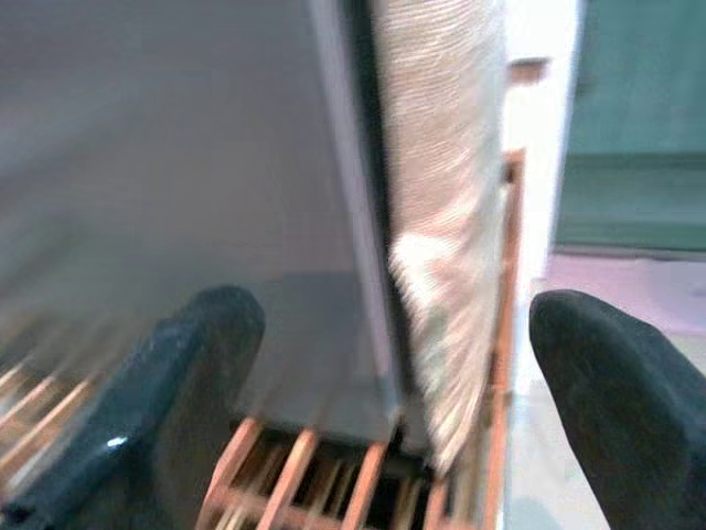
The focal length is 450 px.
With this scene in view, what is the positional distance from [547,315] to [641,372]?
0.091 feet

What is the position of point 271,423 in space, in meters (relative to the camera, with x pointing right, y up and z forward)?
(-0.063, -0.107, 0.307)

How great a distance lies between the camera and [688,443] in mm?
58

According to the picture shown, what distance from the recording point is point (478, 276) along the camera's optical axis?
0.819 ft

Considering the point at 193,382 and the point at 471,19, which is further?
the point at 471,19

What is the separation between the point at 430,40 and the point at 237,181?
0.097 meters

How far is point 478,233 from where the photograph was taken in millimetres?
230

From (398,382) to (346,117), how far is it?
0.136 meters

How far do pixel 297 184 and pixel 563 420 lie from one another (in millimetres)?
134

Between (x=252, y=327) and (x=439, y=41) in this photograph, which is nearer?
(x=252, y=327)

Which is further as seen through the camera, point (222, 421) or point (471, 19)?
point (471, 19)

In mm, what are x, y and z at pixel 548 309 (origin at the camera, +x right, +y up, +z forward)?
(39, -9, 93)

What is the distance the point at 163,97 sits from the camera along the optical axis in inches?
7.06

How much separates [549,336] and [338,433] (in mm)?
223

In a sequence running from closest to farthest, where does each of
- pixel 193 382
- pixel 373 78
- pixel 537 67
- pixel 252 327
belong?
1. pixel 193 382
2. pixel 252 327
3. pixel 373 78
4. pixel 537 67

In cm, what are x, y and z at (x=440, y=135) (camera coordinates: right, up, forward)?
(3.1, 5.2, 17.3)

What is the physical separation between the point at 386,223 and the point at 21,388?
41.3cm

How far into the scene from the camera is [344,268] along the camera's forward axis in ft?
0.662

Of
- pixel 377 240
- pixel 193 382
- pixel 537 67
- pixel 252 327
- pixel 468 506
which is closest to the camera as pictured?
pixel 193 382

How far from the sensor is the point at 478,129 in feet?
0.651

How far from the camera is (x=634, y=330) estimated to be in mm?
74

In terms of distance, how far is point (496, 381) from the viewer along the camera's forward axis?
340mm

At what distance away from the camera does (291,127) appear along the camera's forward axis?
0.556ft
